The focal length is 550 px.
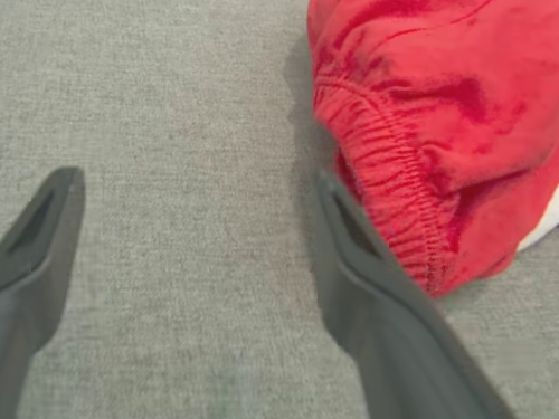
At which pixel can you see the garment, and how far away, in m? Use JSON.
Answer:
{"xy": [500, 96], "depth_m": 0.165}

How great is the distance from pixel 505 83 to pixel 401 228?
5.5cm

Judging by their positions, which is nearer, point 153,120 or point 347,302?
point 347,302

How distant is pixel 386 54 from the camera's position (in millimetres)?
166

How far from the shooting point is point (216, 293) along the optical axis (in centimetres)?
16.3

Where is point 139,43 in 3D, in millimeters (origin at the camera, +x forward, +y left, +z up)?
(230, 61, 74)

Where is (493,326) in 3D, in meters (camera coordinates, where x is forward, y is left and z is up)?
(0.186, -0.065, -0.035)

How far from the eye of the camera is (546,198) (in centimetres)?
18.4

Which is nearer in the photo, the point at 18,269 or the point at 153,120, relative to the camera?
the point at 18,269

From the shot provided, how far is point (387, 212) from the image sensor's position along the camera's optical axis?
0.496 ft

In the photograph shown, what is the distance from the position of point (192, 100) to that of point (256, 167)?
4.1cm

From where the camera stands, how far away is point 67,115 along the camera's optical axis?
190 millimetres

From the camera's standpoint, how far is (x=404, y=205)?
15.3cm

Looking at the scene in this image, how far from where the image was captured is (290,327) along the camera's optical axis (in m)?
0.164

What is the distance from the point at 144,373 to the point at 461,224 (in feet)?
0.315

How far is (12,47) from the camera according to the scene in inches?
8.10

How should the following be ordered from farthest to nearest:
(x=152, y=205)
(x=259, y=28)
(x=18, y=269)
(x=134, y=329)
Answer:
(x=259, y=28)
(x=152, y=205)
(x=134, y=329)
(x=18, y=269)

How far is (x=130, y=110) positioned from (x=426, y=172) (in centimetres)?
10.9
